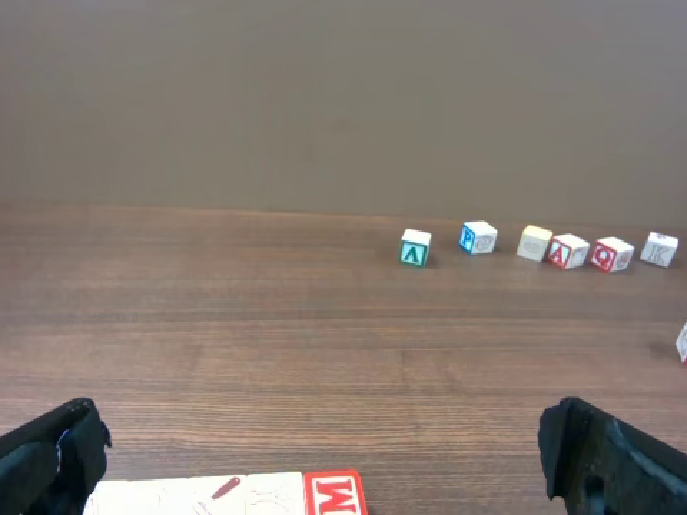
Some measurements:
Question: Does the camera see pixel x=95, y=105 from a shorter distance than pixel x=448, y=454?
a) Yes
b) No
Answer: b) No

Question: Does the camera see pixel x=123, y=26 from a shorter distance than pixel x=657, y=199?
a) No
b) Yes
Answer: b) Yes

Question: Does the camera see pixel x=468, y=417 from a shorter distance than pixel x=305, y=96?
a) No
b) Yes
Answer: b) Yes

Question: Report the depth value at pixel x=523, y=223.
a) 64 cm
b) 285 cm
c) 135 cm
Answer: a) 64 cm

